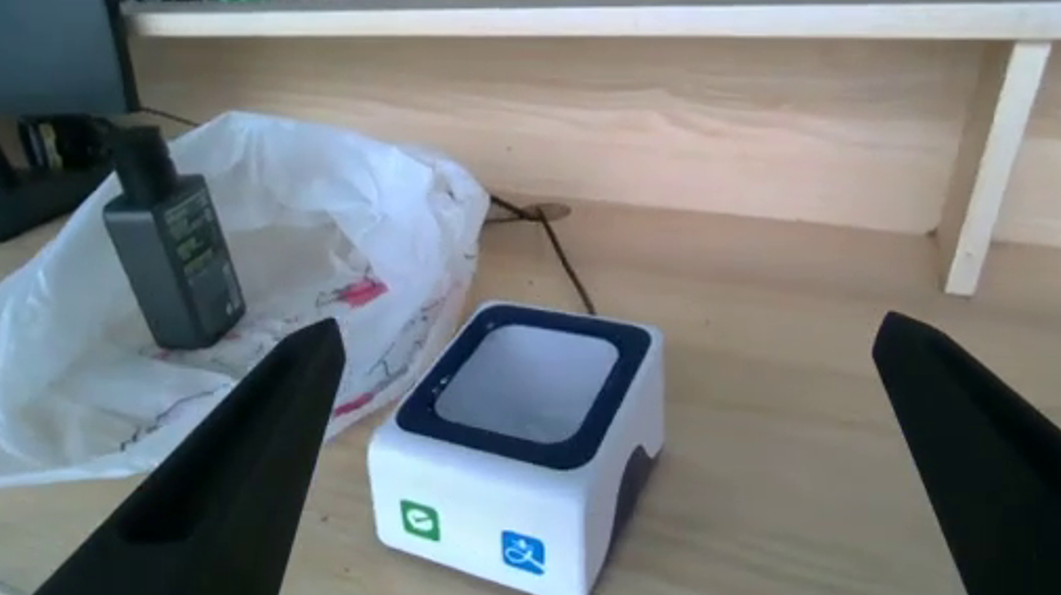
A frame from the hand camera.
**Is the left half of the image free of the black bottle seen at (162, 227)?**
no

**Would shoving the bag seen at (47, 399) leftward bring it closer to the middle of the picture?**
no

